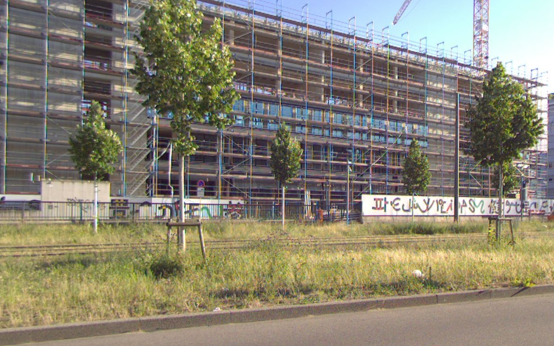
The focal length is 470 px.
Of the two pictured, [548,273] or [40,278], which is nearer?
[548,273]

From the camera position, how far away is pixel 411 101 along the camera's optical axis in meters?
62.7

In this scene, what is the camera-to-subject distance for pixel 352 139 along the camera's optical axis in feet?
181

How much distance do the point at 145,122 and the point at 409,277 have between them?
3830 centimetres

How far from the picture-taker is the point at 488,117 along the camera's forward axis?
1444 cm

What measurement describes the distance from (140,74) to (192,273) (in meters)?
4.14

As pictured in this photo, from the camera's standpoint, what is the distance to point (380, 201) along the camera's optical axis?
47894 mm

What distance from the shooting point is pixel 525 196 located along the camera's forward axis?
189 feet

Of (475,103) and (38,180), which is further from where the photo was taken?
(38,180)

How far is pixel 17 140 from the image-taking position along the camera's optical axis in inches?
1586

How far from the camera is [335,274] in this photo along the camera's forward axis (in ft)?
26.0

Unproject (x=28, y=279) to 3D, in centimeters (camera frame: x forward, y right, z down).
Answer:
(821, -407, 170)

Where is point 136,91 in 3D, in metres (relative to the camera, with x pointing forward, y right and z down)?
(10.03, -2.80, -1.58)

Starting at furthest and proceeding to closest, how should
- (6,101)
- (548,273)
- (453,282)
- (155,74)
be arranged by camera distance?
(6,101) → (155,74) → (548,273) → (453,282)

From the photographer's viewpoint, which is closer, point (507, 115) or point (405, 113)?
point (507, 115)

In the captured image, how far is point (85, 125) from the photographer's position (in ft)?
75.8

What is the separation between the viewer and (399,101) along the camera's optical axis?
64.9 meters

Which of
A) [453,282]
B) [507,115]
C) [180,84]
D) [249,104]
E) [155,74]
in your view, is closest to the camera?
[453,282]

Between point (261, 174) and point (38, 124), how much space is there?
63.8 ft

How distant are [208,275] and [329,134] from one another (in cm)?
4674

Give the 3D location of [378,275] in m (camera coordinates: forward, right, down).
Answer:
(7.91, 1.75, 1.69)

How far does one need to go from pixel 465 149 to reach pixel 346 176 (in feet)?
130

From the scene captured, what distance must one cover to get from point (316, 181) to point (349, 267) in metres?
43.4
